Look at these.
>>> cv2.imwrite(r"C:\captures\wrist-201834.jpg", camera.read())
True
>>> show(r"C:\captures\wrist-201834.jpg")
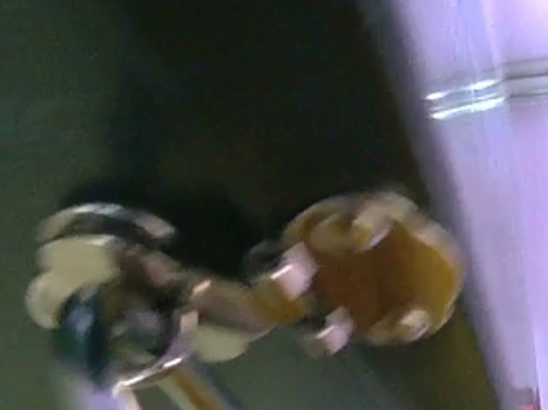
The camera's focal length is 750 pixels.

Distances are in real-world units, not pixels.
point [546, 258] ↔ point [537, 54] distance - 21.3 centimeters.
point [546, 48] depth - 75.0 centimeters.
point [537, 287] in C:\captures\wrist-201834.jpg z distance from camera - 69.5 centimeters.
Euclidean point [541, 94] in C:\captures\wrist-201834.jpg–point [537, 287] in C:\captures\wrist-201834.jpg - 21.3 centimeters.
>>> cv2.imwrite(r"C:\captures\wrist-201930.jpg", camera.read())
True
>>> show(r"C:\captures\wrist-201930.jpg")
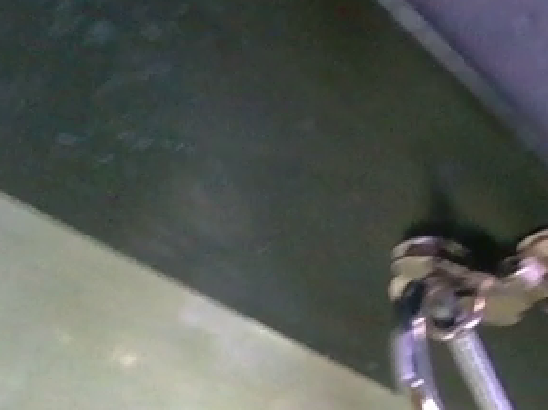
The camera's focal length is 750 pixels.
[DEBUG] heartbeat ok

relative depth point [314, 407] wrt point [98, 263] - 2.3 centimeters.
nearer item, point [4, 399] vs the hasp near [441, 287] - The hasp near [441, 287].
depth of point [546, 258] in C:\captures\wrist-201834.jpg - 70.4 centimeters.
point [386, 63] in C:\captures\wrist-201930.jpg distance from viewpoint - 7.2 centimeters.
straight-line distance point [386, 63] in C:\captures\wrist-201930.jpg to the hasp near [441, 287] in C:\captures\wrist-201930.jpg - 3.7 centimeters.
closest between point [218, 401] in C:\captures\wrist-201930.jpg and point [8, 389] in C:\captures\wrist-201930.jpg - Point [8, 389] in C:\captures\wrist-201930.jpg.
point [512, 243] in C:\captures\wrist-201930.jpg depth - 9.3 centimeters.
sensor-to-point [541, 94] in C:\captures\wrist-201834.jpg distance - 77.7 centimeters.
